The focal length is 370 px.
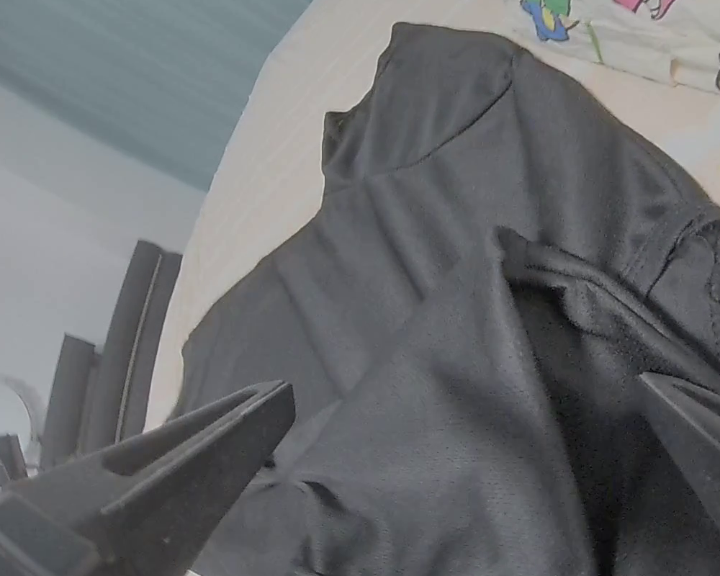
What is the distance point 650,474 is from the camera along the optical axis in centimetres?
7.7

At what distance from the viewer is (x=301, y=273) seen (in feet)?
0.963

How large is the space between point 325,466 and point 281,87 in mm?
729

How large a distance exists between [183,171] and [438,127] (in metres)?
2.530

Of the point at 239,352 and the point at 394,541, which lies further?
the point at 239,352

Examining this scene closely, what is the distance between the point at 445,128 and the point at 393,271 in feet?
0.286

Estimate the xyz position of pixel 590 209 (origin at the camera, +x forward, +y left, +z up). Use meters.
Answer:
(0.109, -0.078, 0.024)

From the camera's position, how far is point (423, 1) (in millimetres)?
295

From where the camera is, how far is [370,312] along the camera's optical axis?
0.208 meters

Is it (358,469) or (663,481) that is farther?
(358,469)

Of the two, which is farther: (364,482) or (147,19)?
(147,19)

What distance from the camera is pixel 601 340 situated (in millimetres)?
100

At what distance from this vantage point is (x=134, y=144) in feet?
6.875

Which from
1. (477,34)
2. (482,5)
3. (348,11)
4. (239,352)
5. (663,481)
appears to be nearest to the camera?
(663,481)

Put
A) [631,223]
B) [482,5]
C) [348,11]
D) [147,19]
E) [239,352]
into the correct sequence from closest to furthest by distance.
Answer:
[631,223], [482,5], [239,352], [348,11], [147,19]

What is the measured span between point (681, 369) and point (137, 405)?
2202mm

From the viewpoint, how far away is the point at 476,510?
0.384 ft

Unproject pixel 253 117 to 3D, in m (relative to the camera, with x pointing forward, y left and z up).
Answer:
(0.859, 0.277, 0.402)

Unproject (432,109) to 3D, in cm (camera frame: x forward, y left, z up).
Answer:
(21.1, -4.2, 11.1)

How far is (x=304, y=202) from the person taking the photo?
0.349m

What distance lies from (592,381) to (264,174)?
0.507 m

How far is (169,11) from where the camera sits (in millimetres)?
1346

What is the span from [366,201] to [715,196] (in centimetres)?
19.2
